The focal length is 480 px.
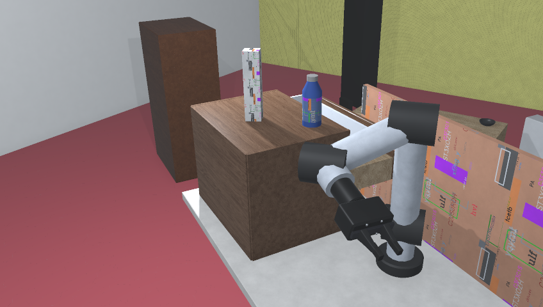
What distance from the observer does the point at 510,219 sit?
1333mm

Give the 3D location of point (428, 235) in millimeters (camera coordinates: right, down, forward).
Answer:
(542, 284, 1663)

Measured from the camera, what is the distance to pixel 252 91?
51.81 inches

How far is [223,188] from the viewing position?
1366mm

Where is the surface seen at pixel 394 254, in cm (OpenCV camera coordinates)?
(31.2, 25.6, 122.1)

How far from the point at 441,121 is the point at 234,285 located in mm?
1265

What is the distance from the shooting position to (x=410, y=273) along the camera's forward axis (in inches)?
47.58

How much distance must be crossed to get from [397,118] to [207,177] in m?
0.68

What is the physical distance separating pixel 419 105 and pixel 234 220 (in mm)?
609

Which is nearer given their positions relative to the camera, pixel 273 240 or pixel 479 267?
pixel 273 240

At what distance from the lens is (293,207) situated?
1289mm

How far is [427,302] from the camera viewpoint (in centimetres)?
113.8

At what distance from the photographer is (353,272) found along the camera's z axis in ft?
4.08

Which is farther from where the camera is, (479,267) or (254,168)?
(479,267)

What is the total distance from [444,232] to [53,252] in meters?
1.97

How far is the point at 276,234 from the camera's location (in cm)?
129.6

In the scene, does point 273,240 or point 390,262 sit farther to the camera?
point 273,240
